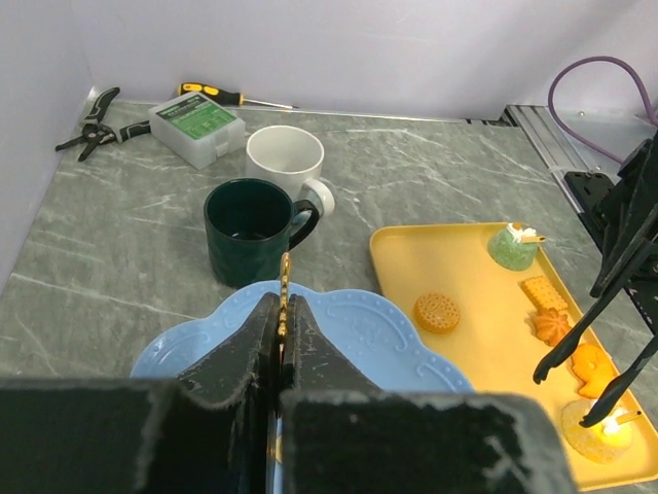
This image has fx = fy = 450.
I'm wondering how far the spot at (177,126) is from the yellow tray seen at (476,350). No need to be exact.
roughly 0.45 m

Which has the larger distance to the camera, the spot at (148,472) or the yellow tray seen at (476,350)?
the yellow tray seen at (476,350)

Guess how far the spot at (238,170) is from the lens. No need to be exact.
roughly 0.60 m

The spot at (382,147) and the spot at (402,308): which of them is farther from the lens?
the spot at (382,147)

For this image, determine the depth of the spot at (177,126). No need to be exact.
roughly 0.57 m

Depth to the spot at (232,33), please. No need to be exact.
roughly 0.66 m

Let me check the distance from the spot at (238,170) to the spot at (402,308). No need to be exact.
roughly 0.29 m

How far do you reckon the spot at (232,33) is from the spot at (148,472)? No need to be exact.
roughly 0.72 m

